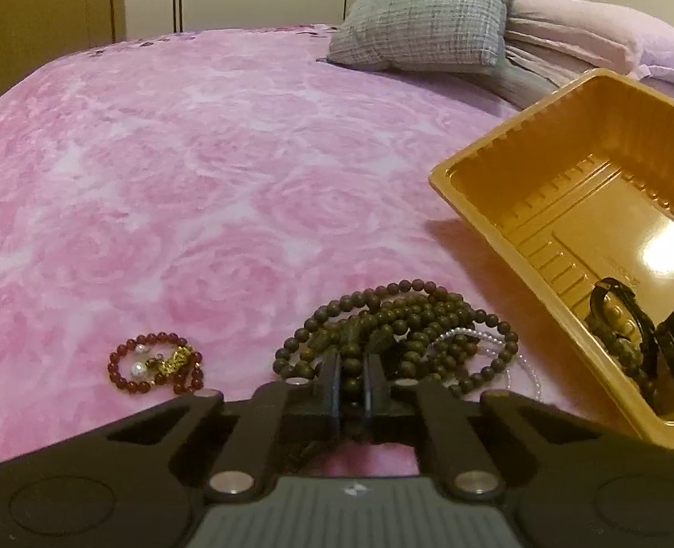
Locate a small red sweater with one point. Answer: Small red sweater not found.
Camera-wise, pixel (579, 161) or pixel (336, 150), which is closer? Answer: Pixel (579, 161).
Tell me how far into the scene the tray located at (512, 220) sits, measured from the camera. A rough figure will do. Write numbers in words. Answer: Three hundred twenty millimetres.
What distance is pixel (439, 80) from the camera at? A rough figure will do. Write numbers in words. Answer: Seven hundred twenty-one millimetres.
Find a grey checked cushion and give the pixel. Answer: (433, 7)
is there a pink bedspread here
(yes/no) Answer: Yes.
